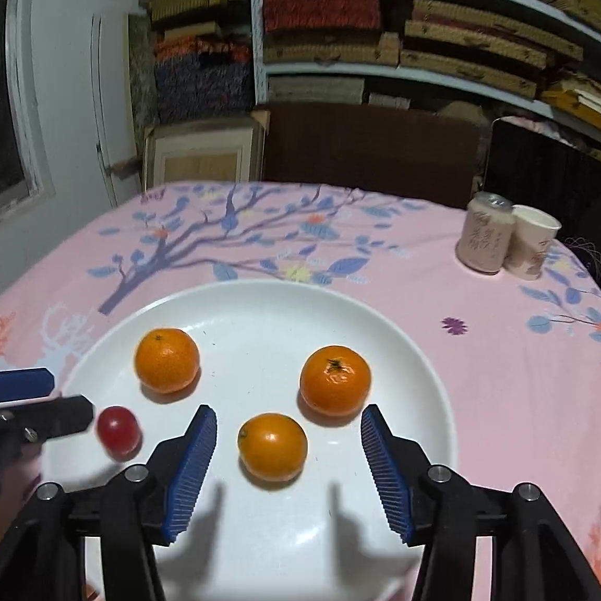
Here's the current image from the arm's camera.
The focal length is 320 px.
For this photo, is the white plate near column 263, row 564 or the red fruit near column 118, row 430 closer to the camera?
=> white plate
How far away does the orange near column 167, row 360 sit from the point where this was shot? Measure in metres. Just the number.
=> 0.199
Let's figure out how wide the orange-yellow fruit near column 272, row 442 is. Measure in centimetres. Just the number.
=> 3.6
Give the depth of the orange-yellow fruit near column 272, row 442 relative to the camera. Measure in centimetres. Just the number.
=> 15.6
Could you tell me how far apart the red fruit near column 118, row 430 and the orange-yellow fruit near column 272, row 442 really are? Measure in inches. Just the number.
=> 3.8
